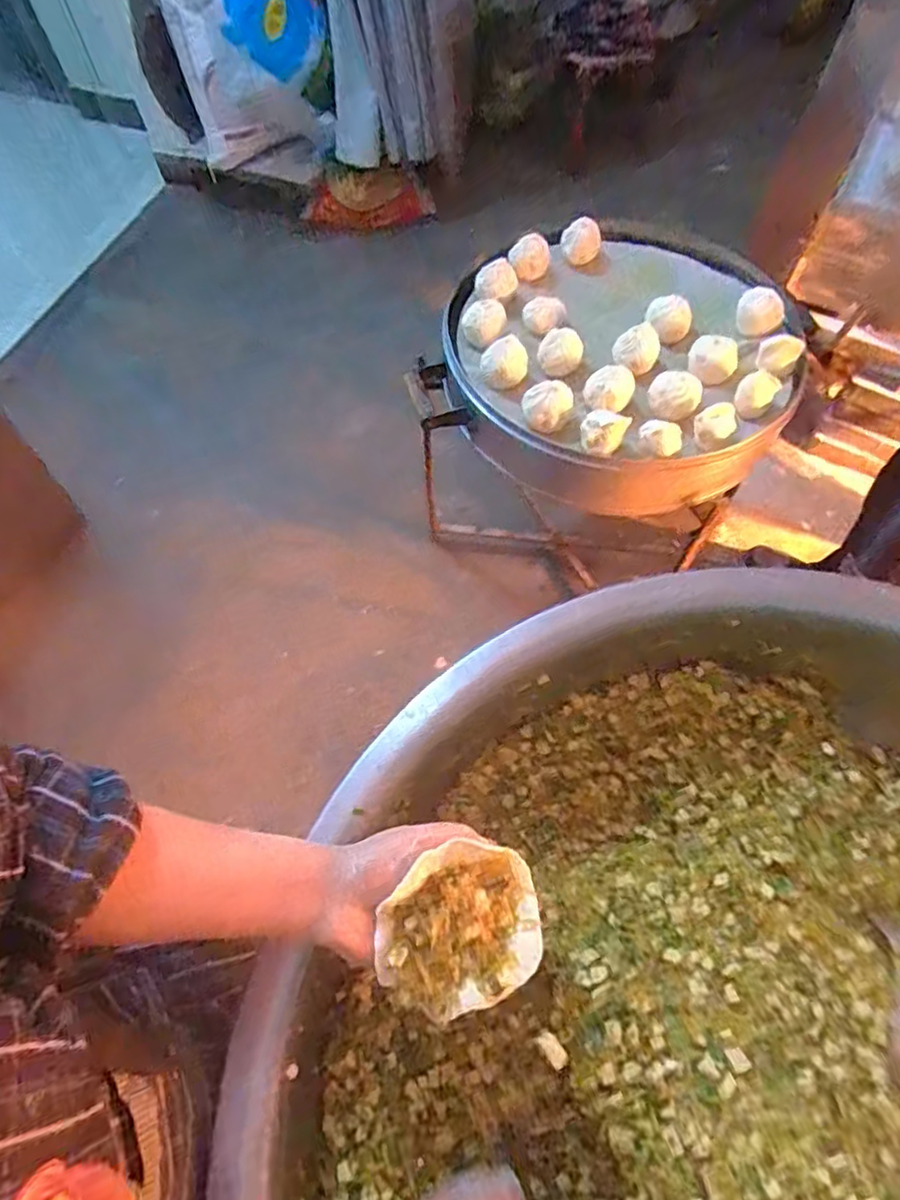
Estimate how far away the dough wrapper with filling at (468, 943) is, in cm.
40.4
